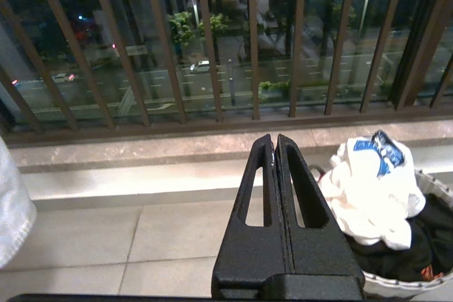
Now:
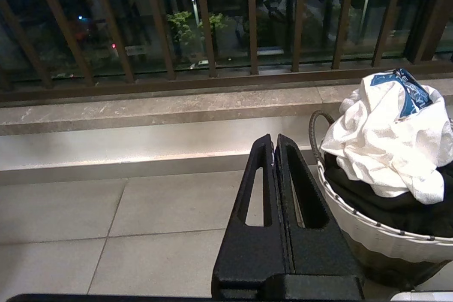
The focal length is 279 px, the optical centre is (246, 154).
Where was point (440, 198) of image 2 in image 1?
[407, 246]
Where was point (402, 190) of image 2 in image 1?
[377, 239]
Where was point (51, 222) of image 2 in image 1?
[76, 248]
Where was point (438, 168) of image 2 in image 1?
[407, 219]
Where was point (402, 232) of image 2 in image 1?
[374, 277]
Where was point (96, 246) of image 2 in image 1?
[117, 271]
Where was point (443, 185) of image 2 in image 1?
[410, 233]
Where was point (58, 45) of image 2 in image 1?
[84, 96]
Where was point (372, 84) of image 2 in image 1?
[354, 149]
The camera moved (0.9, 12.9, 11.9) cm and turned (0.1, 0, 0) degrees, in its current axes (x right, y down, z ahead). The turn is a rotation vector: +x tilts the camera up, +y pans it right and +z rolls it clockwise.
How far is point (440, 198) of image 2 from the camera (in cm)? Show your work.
In image 1: (407, 246)
Lens distortion: small
Corrected for the turn = (407, 246) rotated by (-0.1, 0, 0) degrees = (407, 247)
Disparity in y = 247 − 198 = 49 px
Pixels from centre = 247 − 154 = 93 px
Depth = (focal length × move down − pixels from centre × move ahead) / disparity = (279 × 12.9 − 93 × 11.9) / 49 = (3599.1 − 1106.7) / 49 = 2492.4 / 49 = 50.9 cm
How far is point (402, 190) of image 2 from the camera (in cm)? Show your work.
In image 1: (377, 239)
Lens distortion: small
Corrected for the turn = (377, 239) rotated by (-0.1, 0, 0) degrees = (377, 240)
Disparity in y = 240 − 190 = 50 px
Pixels from centre = 240 − 154 = 86 px
Depth = (focal length × move down − pixels from centre × move ahead) / disparity = (279 × 12.9 − 86 × 11.9) / 50 = (3599.1 − 1023.4) / 50 = 2575.7 / 50 = 51.5 cm
